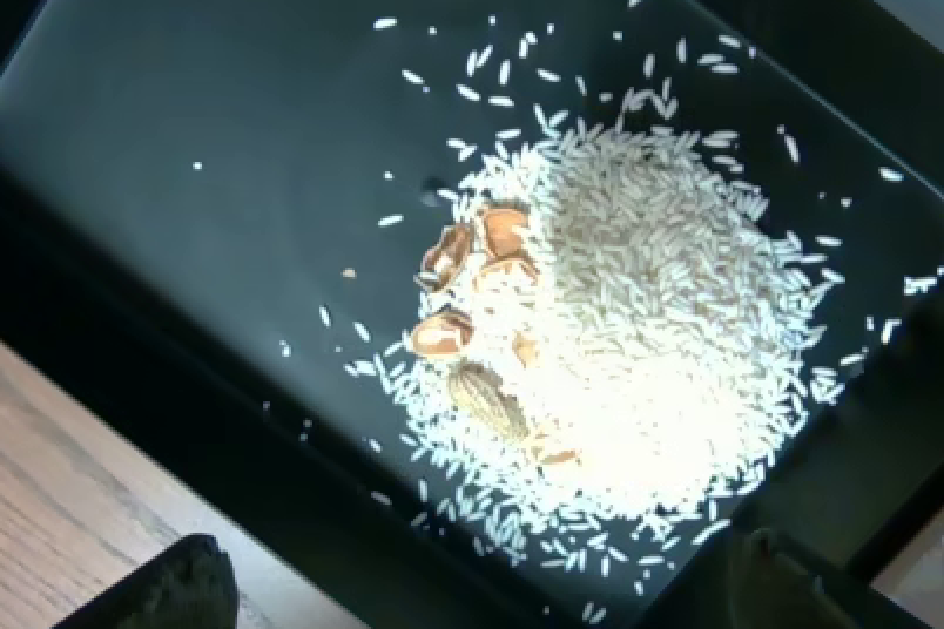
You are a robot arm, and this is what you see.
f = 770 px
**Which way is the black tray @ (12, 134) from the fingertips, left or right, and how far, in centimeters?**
13.8cm left

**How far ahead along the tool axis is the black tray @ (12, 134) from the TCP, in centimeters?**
15.4cm

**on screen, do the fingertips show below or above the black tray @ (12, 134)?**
below

